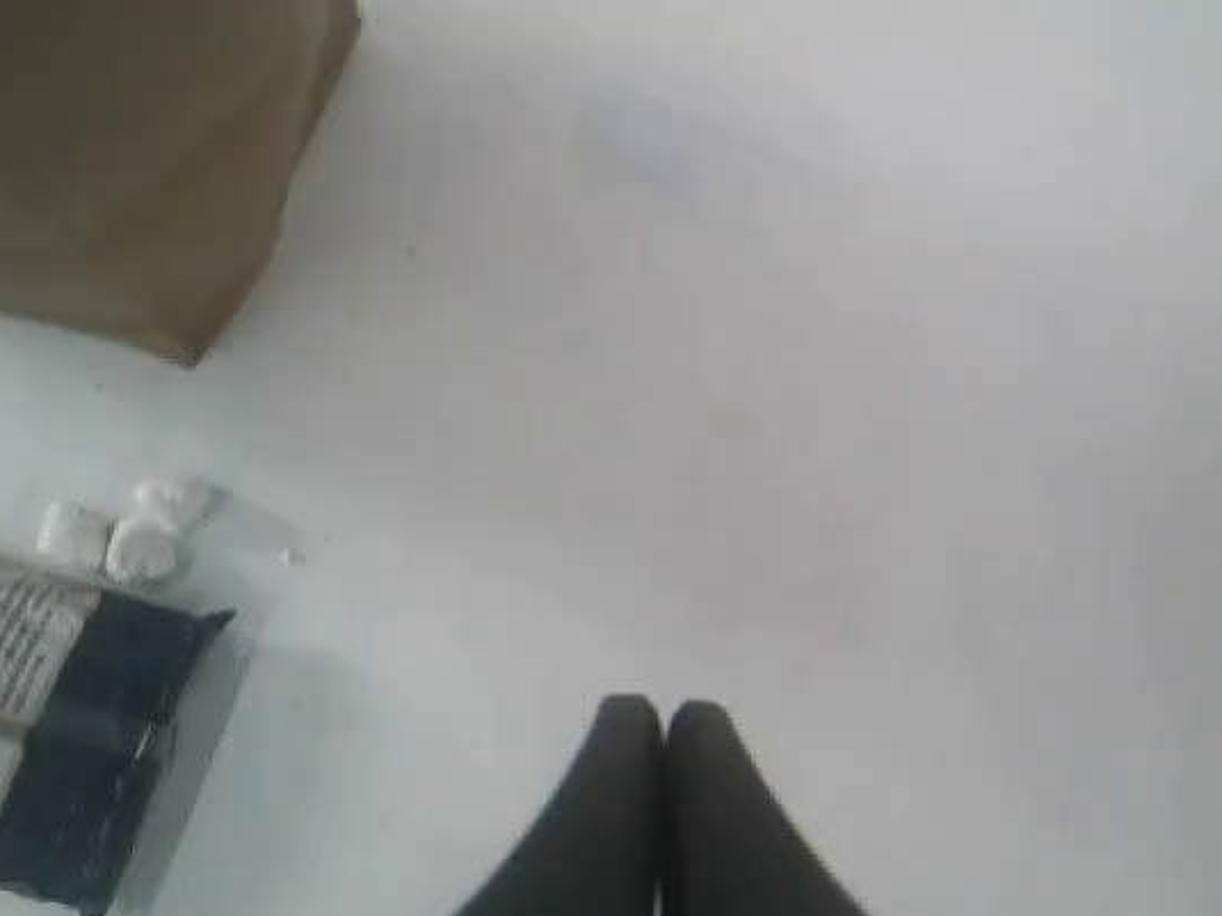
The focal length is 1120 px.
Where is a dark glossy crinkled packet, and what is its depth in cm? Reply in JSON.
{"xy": [65, 672], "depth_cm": 31.5}
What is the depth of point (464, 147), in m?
0.41
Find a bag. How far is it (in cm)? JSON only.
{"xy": [126, 135], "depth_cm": 26.3}
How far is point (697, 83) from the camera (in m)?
0.44
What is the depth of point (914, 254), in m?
0.45
